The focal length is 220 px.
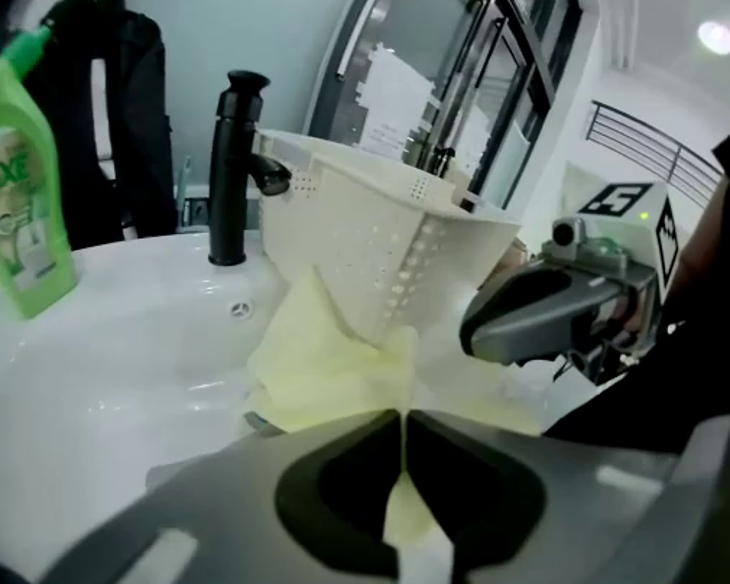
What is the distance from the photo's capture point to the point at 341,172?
0.12m

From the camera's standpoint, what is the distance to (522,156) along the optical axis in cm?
208.1

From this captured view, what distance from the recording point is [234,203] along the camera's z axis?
0.687 feet

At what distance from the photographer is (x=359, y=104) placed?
2.935 ft

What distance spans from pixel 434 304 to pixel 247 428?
0.24 metres

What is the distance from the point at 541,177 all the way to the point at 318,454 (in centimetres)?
324.4

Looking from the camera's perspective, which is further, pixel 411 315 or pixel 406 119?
pixel 406 119

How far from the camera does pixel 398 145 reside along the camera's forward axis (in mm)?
1167

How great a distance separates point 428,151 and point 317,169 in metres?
1.52

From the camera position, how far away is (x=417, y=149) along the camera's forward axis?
4.127 ft

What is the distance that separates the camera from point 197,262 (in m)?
0.23

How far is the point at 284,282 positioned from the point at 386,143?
4.028 ft

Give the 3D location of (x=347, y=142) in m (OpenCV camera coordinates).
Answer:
(-0.105, -0.757, 0.995)

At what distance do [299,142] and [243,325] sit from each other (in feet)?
0.77

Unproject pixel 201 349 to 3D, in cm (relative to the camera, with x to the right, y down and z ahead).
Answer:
(-18.3, 6.1, 21.4)

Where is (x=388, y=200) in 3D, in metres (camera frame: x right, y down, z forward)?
(0.011, -0.046, 0.103)

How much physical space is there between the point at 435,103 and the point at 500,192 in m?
1.69

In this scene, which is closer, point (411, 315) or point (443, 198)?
point (411, 315)

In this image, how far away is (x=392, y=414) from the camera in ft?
0.32

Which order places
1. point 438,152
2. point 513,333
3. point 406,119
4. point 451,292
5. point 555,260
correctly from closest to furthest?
point 513,333
point 555,260
point 451,292
point 406,119
point 438,152

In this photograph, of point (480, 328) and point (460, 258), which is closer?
point (480, 328)

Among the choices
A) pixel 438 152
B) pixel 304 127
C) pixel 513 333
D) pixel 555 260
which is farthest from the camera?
pixel 438 152

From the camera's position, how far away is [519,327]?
99 mm
